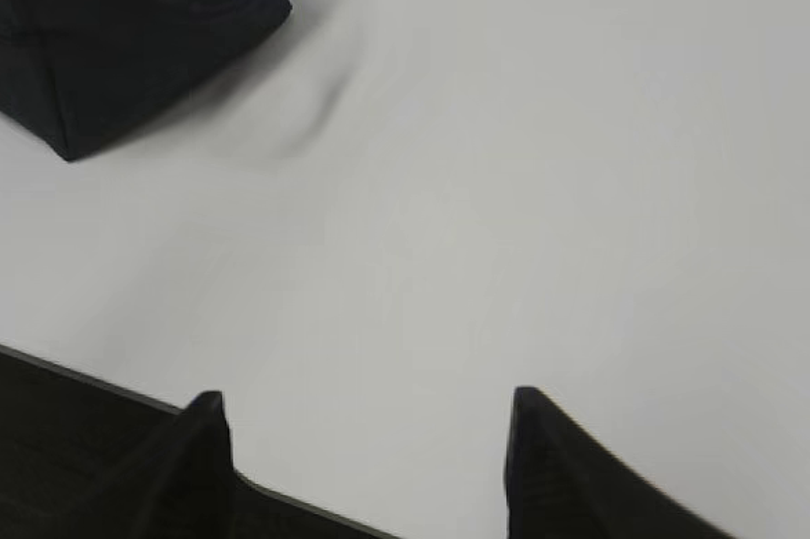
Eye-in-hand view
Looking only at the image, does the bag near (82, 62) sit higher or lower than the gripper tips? higher
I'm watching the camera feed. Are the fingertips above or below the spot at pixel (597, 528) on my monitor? above
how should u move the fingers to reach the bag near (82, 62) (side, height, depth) left: 6.7 inches / up: 1.1 inches / forward: 14.0 inches
